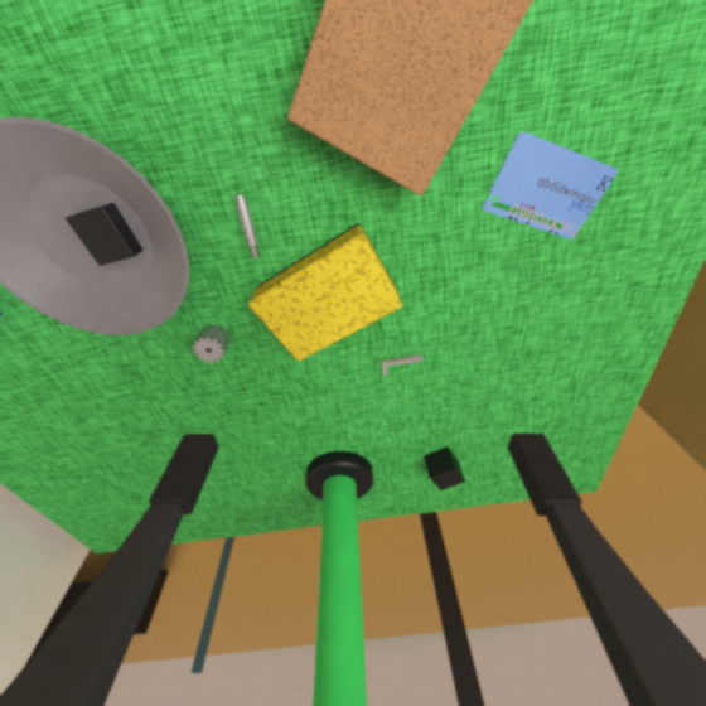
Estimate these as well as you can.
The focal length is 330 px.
(1) Please report the distance between the lens and the card at [547, 185].
(a) 43.9 centimeters
(b) 25.5 centimeters
(c) 14.8 centimeters
(d) 75.8 centimeters
Solution: b
(2) What's the depth to the plug at [247, 225]?
(a) 14.5 centimeters
(b) 25.5 centimeters
(c) 45.1 centimeters
(d) 8.2 centimeters
Solution: b
(3) Compute the norm of the vector from the sponge at [327, 294] to the card at [547, 185].
(a) 90.1 centimeters
(b) 18.7 centimeters
(c) 41.0 centimeters
Solution: b
